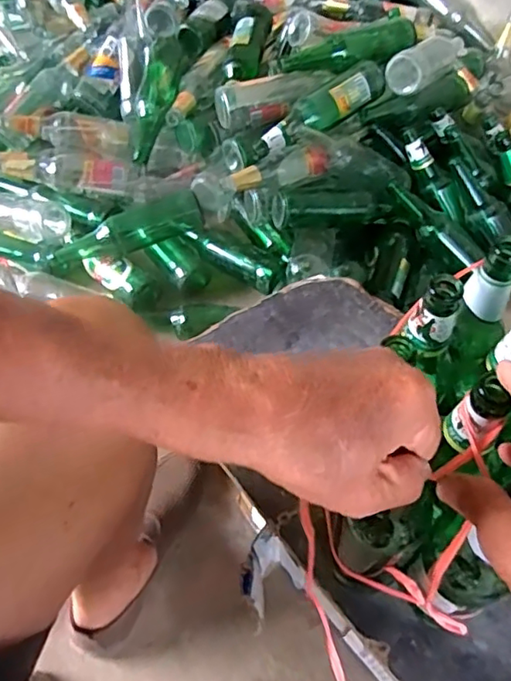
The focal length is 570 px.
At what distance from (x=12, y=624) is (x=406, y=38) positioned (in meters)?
1.096

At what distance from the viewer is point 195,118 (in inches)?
42.95

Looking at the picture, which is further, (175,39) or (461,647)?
(175,39)

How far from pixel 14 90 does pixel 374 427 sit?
48.67 inches

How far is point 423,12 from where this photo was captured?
4.170ft

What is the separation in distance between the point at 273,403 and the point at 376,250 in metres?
0.816

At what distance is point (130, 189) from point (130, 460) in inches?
30.45

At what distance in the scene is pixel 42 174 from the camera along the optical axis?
110.7cm

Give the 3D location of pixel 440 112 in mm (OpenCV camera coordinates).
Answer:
(338, -417, 1007)

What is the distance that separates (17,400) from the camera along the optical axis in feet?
0.757

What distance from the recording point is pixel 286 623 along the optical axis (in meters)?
0.743

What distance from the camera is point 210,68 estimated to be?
1128 mm

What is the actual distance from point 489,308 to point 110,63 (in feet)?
3.416

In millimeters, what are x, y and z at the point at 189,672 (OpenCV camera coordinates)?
(-78, 406, 723)

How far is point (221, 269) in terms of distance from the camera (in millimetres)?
1042

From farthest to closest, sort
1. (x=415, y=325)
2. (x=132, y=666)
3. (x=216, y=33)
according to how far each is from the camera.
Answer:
(x=216, y=33), (x=132, y=666), (x=415, y=325)

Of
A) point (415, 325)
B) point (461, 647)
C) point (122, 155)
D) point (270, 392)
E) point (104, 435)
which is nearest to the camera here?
point (270, 392)

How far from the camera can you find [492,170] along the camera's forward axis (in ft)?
3.290

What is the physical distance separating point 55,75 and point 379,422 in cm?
119.3

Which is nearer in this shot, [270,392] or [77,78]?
[270,392]

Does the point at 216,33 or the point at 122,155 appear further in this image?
the point at 216,33

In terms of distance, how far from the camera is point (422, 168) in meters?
0.997

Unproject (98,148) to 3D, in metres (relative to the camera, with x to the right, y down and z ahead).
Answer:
(-0.297, -0.368, 1.089)
